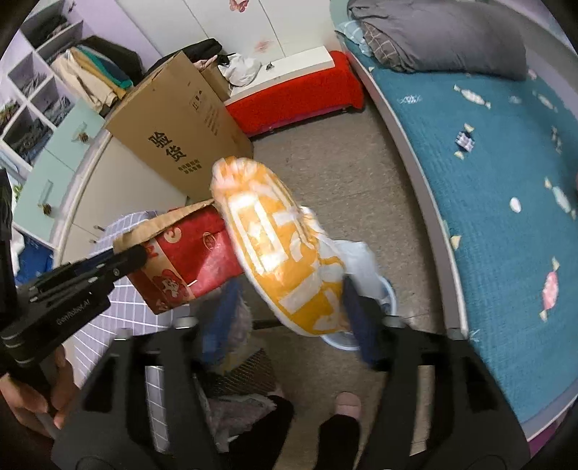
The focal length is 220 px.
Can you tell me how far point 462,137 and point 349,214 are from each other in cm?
61.2

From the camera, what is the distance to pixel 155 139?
2.952 ft

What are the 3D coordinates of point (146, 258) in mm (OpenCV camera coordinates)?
(-120, 30, 157)

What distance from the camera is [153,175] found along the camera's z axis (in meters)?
1.115

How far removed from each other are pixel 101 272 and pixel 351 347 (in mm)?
613

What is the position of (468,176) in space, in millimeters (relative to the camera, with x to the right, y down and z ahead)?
(476, -124, 444)

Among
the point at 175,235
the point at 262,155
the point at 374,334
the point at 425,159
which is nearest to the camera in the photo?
the point at 374,334

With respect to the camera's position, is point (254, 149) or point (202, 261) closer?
point (202, 261)

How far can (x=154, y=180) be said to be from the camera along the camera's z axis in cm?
112.2

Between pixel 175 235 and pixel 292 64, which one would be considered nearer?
pixel 175 235

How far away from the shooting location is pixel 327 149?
3.977 ft

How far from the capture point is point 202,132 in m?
0.939

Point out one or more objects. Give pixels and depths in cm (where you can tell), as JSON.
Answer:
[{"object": "white liner", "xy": [365, 289]}, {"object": "orange-and-white plastic bag", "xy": [278, 246], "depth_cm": 11.1}]

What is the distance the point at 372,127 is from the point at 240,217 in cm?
129.7

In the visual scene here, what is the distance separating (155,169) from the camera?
1.101 metres

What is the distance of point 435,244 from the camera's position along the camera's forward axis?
1.720ft

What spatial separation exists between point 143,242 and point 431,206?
0.614 m

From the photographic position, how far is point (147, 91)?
2.120ft
